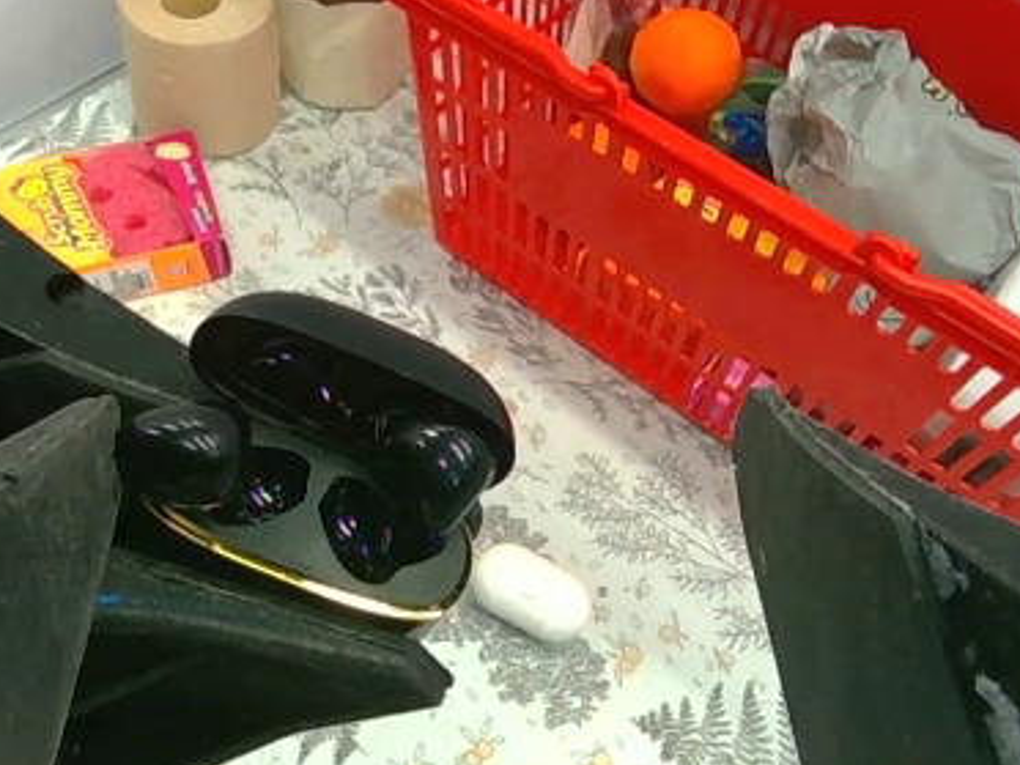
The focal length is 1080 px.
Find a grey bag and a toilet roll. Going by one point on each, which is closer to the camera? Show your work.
Grey bag: pixel (873, 143), depth ≈ 62.6 cm
Toilet roll: pixel (198, 12), depth ≈ 74.9 cm
Compare the depths: 62.6 < 74.9
Closer: grey bag
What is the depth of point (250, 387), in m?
0.170
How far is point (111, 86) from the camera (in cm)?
83.5
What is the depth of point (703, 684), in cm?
57.8
